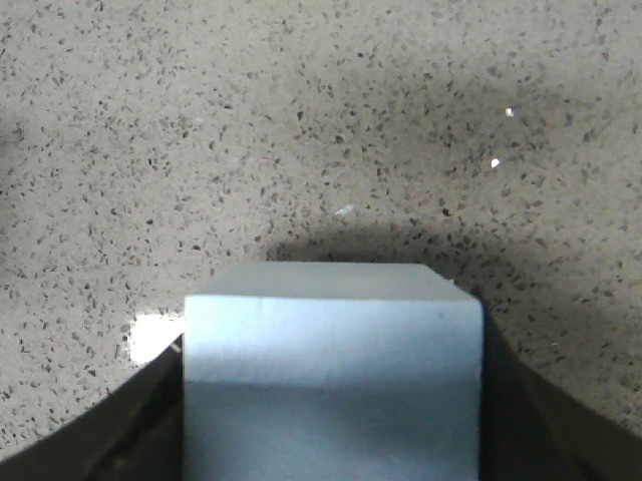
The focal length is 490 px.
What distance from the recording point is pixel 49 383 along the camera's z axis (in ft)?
0.583

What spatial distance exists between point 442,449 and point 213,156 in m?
0.123

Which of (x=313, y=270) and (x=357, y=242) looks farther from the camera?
(x=357, y=242)

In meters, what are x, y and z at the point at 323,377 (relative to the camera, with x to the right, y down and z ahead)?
(0.001, 0.027, 0.090)

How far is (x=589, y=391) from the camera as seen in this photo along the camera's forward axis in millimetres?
161

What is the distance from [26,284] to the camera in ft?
0.591

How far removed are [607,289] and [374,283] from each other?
9.7cm

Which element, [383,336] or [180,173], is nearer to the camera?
[383,336]

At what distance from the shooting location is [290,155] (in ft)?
0.569

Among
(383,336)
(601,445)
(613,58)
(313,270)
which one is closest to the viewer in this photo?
(601,445)

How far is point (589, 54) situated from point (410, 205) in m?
0.078

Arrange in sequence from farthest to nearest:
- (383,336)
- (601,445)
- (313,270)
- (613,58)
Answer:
(613,58)
(313,270)
(383,336)
(601,445)

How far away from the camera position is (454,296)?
0.316 ft

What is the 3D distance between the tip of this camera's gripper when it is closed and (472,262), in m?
0.073

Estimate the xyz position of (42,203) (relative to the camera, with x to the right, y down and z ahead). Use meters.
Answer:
(-0.100, -0.009, 0.181)

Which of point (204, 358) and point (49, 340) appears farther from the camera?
point (49, 340)

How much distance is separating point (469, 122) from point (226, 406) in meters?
0.124

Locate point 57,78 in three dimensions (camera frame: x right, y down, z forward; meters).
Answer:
(-0.096, -0.055, 0.183)

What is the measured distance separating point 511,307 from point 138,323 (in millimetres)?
128

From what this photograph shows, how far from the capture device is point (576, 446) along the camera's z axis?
67 mm

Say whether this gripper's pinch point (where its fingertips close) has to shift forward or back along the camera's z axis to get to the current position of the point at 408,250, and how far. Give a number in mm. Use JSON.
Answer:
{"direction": "forward", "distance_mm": 51}

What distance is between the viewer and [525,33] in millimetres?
169

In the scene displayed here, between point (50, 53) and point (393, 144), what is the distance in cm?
13.1

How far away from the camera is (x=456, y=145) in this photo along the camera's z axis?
0.169 metres

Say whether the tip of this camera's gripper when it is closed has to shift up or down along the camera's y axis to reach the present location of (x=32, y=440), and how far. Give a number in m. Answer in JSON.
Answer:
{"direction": "down", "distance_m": 0.043}

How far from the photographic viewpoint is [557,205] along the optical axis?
16.5 cm

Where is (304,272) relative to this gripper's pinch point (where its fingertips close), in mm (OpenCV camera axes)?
(-6, -21, 7)
